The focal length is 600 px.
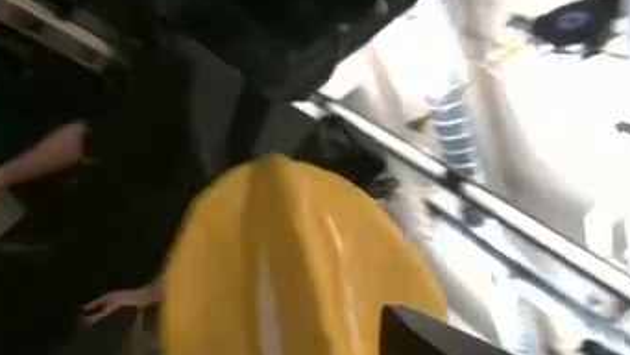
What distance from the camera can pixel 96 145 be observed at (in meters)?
0.203

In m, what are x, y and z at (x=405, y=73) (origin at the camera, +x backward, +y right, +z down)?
(-3.720, 0.511, -0.607)

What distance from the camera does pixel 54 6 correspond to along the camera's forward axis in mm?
186

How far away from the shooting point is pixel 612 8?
274.1 centimetres

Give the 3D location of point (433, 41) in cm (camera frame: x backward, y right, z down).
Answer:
(-367.1, 65.7, -77.3)

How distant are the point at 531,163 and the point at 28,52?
3.758 meters

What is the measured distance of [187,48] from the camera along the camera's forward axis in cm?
19.1

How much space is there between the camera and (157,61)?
191mm

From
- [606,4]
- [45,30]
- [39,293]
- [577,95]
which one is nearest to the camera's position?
[45,30]

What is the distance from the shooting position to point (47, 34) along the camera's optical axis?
0.612 feet

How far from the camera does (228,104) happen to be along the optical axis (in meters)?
0.203

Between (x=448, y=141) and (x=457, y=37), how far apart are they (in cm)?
59.1

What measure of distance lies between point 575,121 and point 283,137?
10.736 feet

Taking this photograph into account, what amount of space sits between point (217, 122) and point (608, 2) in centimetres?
292.9

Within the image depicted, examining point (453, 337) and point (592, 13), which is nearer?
point (453, 337)

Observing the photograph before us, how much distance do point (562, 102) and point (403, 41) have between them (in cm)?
92.9

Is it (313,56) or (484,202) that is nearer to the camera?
(313,56)

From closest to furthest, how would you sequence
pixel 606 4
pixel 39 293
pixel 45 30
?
1. pixel 45 30
2. pixel 39 293
3. pixel 606 4

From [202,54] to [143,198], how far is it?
0.052m

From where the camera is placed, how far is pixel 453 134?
3763 millimetres

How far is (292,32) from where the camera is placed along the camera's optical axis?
0.237 metres

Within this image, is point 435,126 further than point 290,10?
Yes

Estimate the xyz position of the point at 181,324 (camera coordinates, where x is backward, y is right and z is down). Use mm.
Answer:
(-129, -30, 33)
